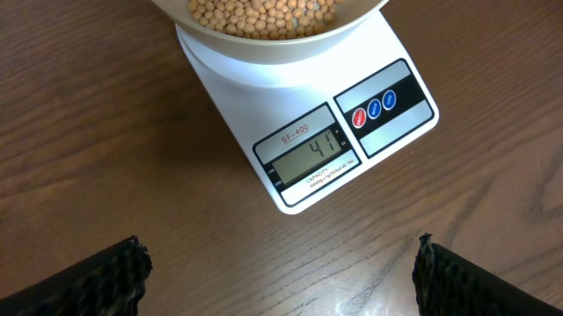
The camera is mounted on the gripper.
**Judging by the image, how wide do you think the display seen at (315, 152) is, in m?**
0.019 meters

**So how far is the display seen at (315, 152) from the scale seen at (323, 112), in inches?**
1.2 inches

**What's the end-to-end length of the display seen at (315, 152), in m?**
0.050 meters

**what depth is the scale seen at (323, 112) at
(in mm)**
217 millimeters

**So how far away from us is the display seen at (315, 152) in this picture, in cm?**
21.6 centimeters

